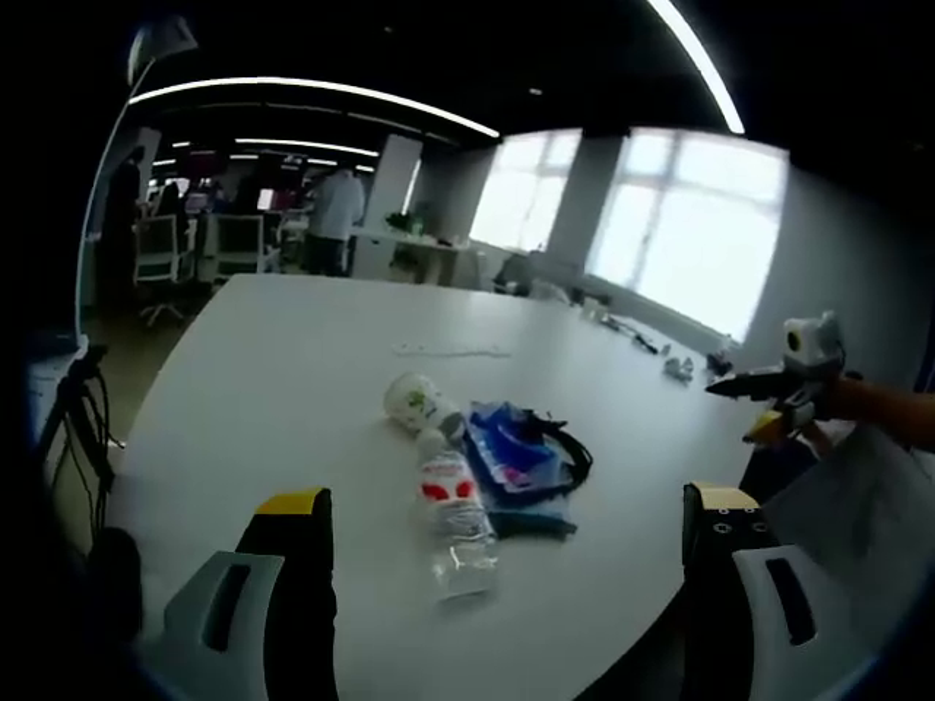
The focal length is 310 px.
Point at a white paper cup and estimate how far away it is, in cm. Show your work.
Location: (414, 400)
Endpoints: (401, 423), (435, 387)
Size in pixels = sqrt((435 - 401)**2 + (423 - 387)**2) = 50 px
True size ~ 6.1 cm
Depth = focal length * true size / size in pixels = 310 * 6.1 / 50 = 37.8 cm
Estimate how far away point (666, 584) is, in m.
0.23
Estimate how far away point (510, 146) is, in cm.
384.4
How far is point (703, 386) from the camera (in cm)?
102.5
